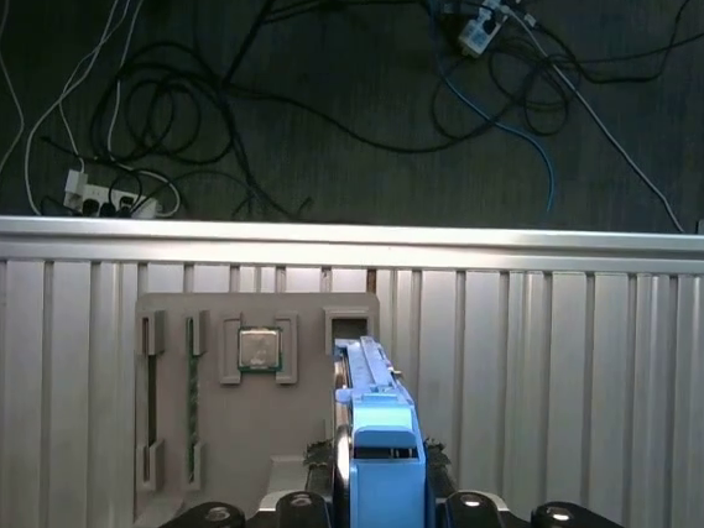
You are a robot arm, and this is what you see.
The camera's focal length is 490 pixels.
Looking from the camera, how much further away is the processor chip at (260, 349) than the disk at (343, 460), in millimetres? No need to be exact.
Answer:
Roughly 270 mm.
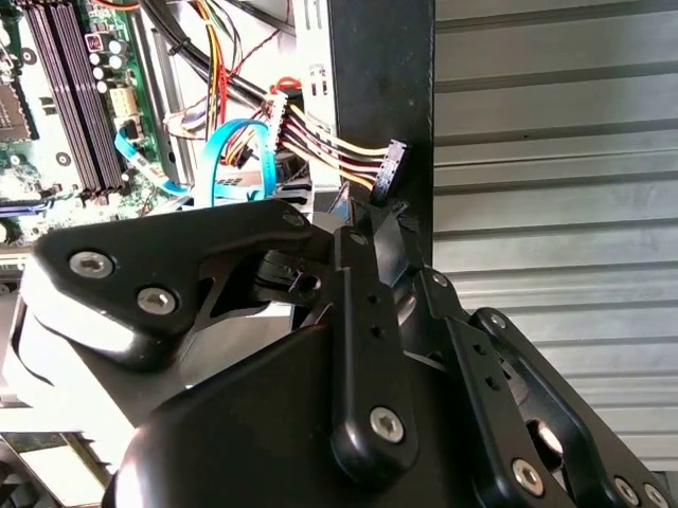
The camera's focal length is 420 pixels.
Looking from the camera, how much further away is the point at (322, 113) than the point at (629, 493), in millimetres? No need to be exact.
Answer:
Roughly 81 mm.
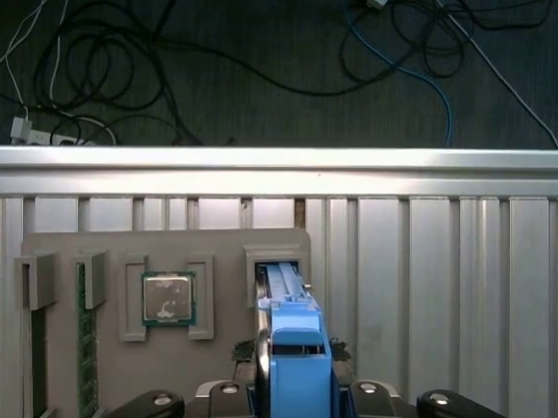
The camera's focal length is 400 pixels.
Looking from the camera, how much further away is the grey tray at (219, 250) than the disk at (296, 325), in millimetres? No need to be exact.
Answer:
Roughly 149 mm.
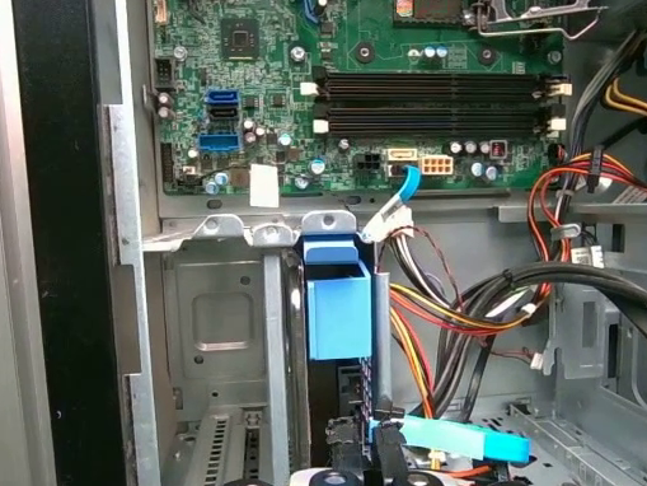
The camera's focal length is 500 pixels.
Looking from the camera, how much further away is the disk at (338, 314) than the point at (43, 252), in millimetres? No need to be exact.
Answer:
Roughly 30 mm.
